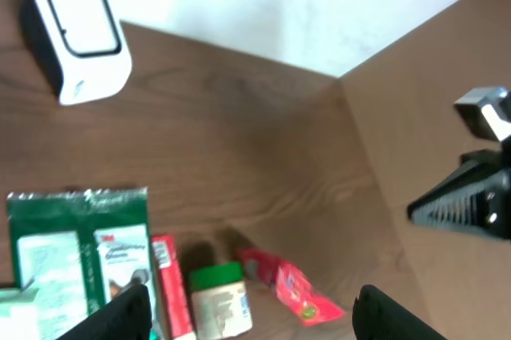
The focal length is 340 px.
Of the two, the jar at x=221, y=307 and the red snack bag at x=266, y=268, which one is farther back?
the red snack bag
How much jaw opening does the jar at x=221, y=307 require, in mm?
approx. 63 mm
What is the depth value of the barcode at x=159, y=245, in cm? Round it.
approx. 42 cm
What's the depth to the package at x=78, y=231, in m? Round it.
approx. 0.35 m
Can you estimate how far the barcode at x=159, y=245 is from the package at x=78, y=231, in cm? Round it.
approx. 10 cm
